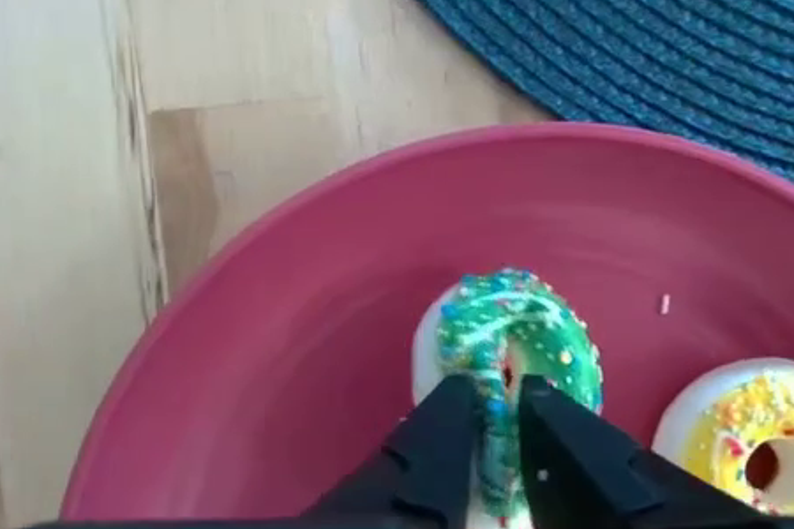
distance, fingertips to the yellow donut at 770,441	5.9 centimeters
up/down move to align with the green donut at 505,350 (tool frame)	Up by 0.8 centimeters
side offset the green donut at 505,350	Right by 0.2 centimeters
